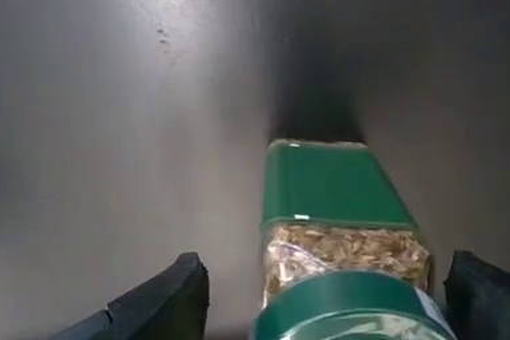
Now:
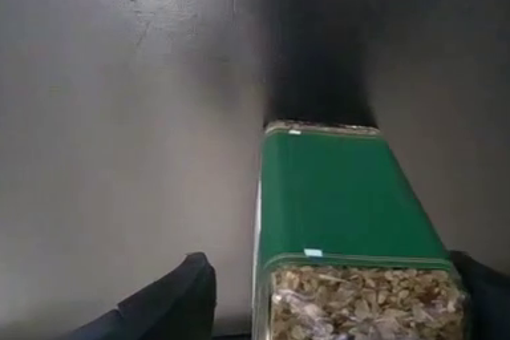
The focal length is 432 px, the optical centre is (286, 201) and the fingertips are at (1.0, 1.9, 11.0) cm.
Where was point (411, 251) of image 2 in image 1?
[382, 218]
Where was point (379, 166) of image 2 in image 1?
[363, 167]
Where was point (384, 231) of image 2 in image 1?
[362, 206]
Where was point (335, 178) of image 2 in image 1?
[325, 174]
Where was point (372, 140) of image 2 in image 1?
[359, 150]
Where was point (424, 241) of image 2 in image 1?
[394, 212]
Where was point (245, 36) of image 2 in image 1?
[254, 72]
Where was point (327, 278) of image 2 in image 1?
[311, 233]
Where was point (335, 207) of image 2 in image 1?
[323, 191]
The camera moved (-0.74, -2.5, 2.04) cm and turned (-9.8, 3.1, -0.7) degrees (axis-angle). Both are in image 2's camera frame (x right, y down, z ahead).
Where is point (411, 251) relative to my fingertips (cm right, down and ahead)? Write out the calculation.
In image 1: (382, 218)
Lens distortion: small
Without the rotation = (382, 218) rotated by (9.8, -3.1, 0.7) degrees = (359, 145)
Disparity in y = 145 - 251 = -106 px
Pixels from centre = 145 - 201 = -56 px
Depth = (focal length * move down - pixels from centre * move ahead) / disparity = (432 * (-2.5) - (-56) * 2.04) / (-106) = (-1080 - (-114.24)) / (-106) = -965.76 / (-106) = 9.1 cm
Right of the camera = (x - centre x) * depth / focal length = (411 - 286) * 9.1 / 432 = 2.6 cm
Down from the camera = (y - centre y) * depth / focal length = (251 - 201) * 9.1 / 432 = 1.1 cm
Offset = (right, down, depth) - fingertips = (2.6, 1.1, 9.1) - (1.0, 1.9, 11.0) = (1.6, -0.8, -1.9) cm
Is that point where the fingertips would close? maybe
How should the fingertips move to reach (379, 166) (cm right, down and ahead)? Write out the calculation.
In image 1: (363, 167)
Lens distortion: small
Without the rotation = (363, 167) rotated by (9.8, -3.1, 0.7) degrees = (342, 92)
Disparity in y = 92 - 166 = -74 px
Pixels from centre = 92 - 201 = -109 px
Depth = (focal length * move down - pixels from centre * move ahead) / disparity = (432 * (-2.5) - (-109) * 2.04) / (-74) = (-1080 - (-222.36)) / (-74) = -857.64 / (-74) = 11.6 cm
Right of the camera = (x - centre x) * depth / focal length = (379 - 286) * 11.6 / 432 = 2.5 cm
Down from the camera = (y - centre y) * depth / focal length = (166 - 201) * 11.6 / 432 = -0.9 cm
Offset = (right, down, depth) - fingertips = (2.5, -0.9, 11.6) - (1.0, 1.9, 11.0) = (1.5, -2.8, 0.6) cm
Is that point where the fingertips would close? no
